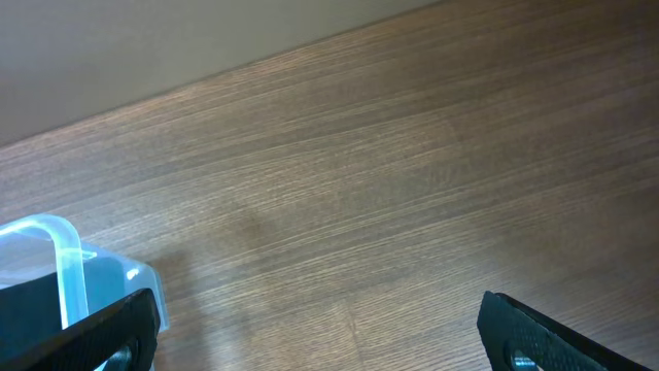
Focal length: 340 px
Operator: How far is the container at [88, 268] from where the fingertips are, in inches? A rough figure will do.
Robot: 8
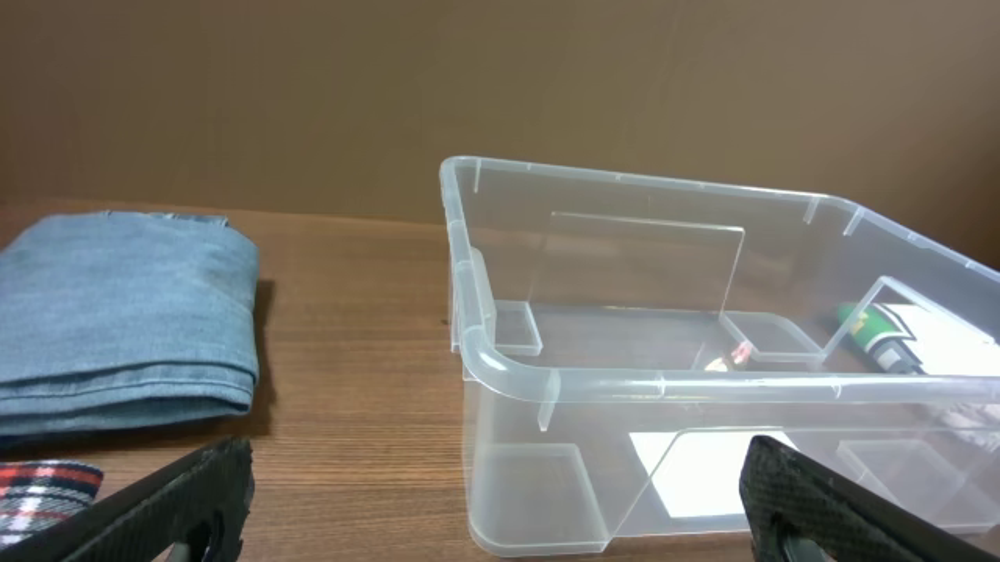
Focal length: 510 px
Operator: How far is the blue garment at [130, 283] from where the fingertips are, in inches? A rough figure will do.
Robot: 14
